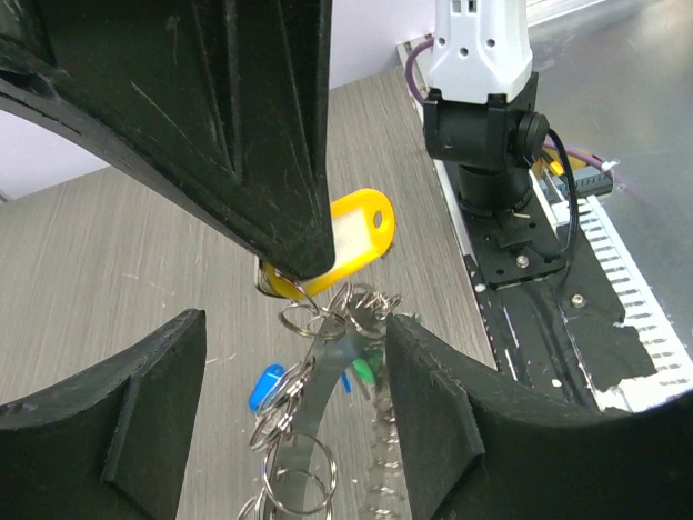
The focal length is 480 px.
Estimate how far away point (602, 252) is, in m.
0.408
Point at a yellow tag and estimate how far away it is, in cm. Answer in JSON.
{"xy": [362, 210], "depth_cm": 14.1}
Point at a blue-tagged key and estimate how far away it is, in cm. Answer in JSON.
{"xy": [273, 371], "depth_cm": 45.4}
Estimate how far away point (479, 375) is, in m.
0.091
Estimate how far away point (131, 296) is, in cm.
58.1
